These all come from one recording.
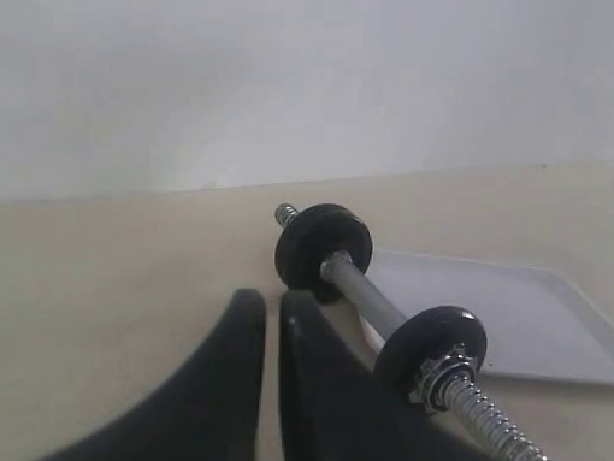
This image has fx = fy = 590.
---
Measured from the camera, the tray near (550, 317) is 594 mm away.
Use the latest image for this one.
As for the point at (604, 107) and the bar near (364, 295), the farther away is the point at (604, 107).
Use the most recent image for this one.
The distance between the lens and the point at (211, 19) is 643 mm.
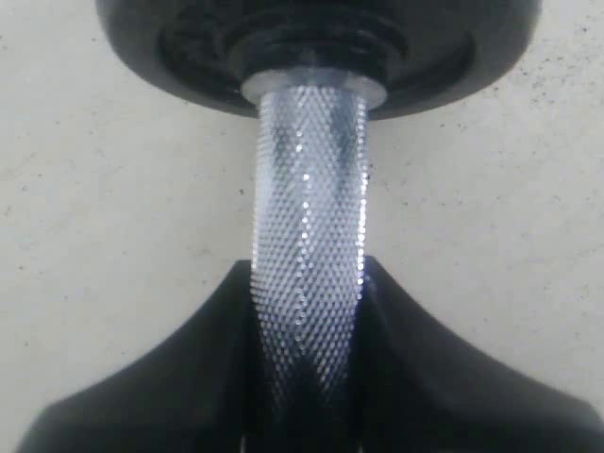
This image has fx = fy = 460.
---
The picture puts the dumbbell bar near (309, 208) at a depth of 94 mm.
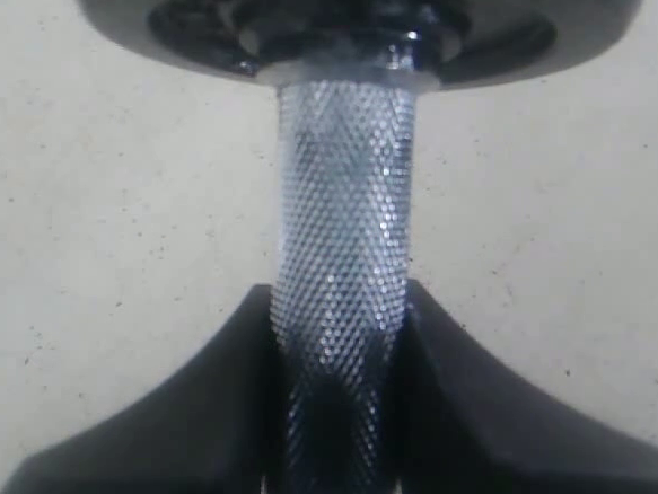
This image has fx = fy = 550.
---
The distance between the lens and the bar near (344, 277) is 93 mm.
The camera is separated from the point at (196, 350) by 175 mm.
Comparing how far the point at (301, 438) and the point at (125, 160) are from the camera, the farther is the point at (125, 160).
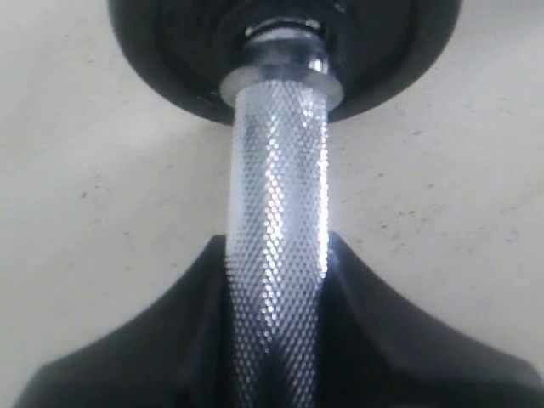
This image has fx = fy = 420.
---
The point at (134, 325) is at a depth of 73 mm.
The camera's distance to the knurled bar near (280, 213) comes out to 94 mm.
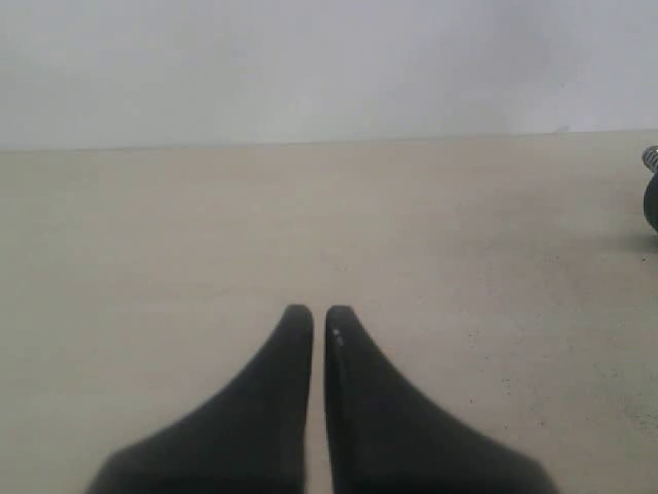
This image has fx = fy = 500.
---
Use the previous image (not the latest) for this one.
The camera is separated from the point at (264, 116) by 97 mm.
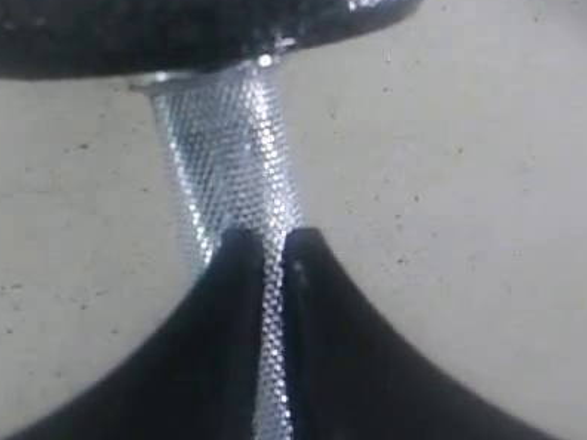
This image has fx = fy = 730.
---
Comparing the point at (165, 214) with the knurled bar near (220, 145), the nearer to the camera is the knurled bar near (220, 145).
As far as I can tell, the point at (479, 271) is 208 mm from the camera.
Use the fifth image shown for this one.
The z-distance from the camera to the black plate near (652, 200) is 431 mm.
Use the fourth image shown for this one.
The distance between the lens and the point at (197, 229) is 153 mm.
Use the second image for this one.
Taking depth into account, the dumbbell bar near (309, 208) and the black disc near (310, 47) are 31 mm apart.
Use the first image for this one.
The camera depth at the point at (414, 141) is 903 mm.
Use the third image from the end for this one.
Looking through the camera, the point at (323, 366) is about 94 mm away.
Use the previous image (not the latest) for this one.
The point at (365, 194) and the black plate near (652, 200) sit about 258 mm from each other.
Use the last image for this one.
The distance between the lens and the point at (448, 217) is 203 mm.
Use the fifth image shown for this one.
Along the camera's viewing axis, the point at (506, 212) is 503 mm out.
